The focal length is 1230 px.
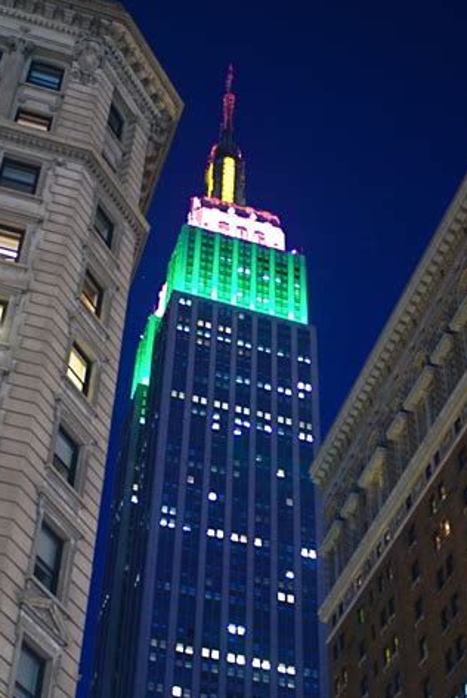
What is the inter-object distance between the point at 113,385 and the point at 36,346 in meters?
4.84

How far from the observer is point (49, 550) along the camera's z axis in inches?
1491

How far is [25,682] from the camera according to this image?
111 ft

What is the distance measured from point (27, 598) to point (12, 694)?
3060 mm

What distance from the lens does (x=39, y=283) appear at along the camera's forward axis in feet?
143

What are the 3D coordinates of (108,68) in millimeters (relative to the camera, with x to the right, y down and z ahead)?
(-5652, -12688, 56568)

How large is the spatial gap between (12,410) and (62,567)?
5127 mm

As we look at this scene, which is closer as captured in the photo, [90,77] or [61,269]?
[61,269]

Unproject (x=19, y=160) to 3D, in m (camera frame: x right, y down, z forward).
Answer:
(-8.40, -7.41, 49.13)

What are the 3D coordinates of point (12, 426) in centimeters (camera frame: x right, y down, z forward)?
(-682, 240, 3823)

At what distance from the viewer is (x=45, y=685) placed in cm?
3451

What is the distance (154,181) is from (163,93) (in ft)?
15.0

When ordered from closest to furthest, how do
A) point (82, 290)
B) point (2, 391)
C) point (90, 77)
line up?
point (2, 391) < point (82, 290) < point (90, 77)

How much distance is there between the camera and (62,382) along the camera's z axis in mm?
41811

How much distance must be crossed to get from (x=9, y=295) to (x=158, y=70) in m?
20.9

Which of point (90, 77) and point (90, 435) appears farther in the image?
point (90, 77)

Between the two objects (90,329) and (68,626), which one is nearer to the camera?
(68,626)

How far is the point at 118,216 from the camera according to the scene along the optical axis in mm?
51952

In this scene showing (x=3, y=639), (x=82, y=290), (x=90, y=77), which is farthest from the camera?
(x=90, y=77)

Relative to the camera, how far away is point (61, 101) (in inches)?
2083

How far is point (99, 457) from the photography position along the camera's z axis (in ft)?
140

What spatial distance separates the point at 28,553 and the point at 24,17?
29339 millimetres

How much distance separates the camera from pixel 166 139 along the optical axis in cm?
6117
